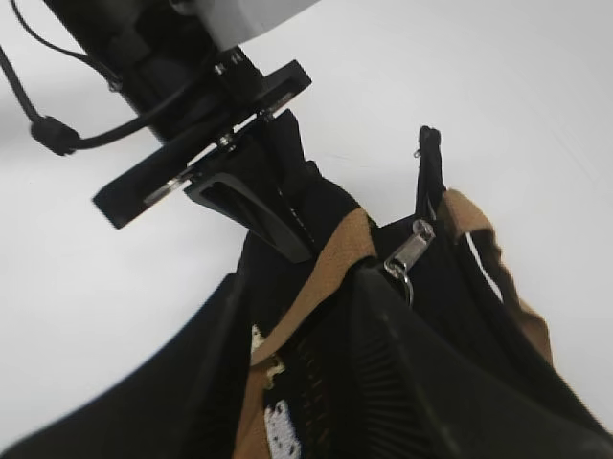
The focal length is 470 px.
Q: At what distance from the camera does the surface at (x=492, y=80) appear in centimeters?
A: The camera is 49.8 cm from the surface at (x=492, y=80).
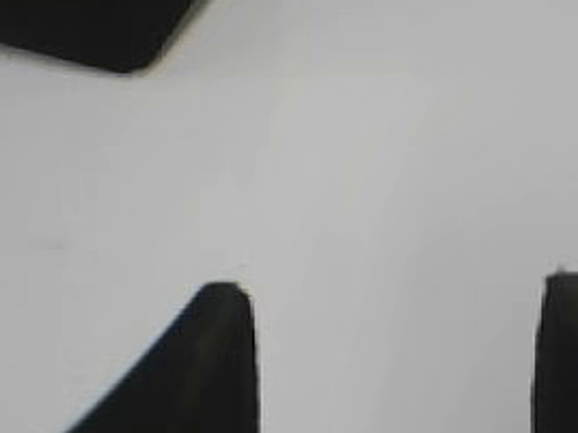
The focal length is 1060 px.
Q: At what distance from the camera does the surface at (x=309, y=50) appear in centimeters?
A: The camera is 41.4 cm from the surface at (x=309, y=50).
